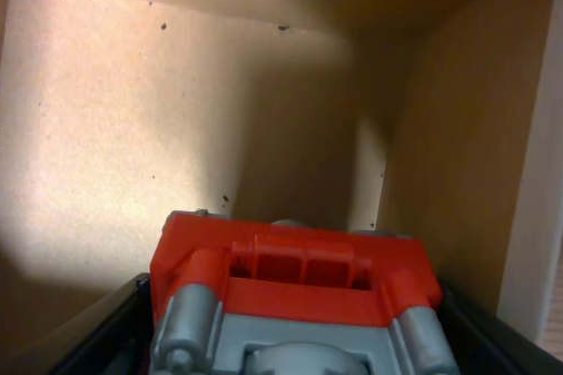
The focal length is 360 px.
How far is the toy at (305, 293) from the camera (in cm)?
7.7
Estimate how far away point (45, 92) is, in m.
0.16
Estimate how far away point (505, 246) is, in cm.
8.0
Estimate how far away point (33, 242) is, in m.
0.16
